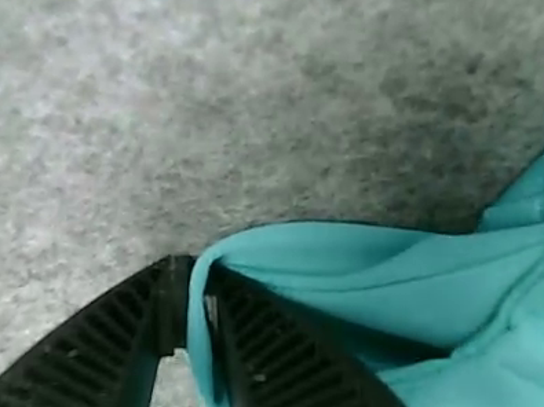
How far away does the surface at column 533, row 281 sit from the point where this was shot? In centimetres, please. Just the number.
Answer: 11.1
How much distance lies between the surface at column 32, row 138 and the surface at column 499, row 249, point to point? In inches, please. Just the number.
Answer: 3.1
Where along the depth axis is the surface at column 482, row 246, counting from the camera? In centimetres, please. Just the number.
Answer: 11.0
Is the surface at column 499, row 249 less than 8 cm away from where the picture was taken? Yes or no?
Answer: no
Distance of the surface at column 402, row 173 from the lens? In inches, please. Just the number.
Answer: 4.3
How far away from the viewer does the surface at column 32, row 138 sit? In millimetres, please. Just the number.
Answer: 99
